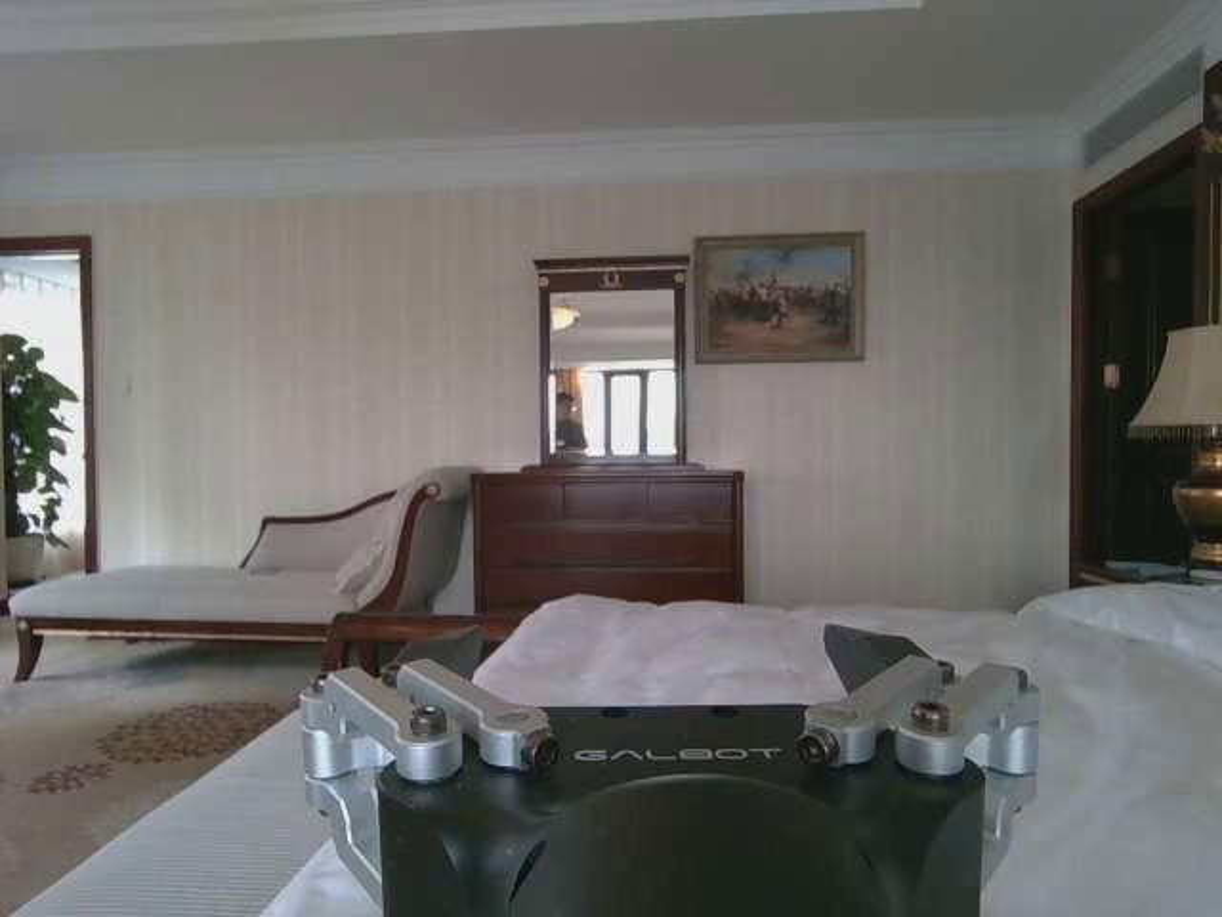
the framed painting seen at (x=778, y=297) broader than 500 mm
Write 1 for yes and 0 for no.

1

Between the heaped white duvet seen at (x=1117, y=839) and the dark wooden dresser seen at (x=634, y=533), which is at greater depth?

The dark wooden dresser.

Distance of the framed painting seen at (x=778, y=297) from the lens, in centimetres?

Approx. 355.8 cm.

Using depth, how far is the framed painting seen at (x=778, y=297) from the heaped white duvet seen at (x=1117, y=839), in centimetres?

Approx. 313.8 cm.

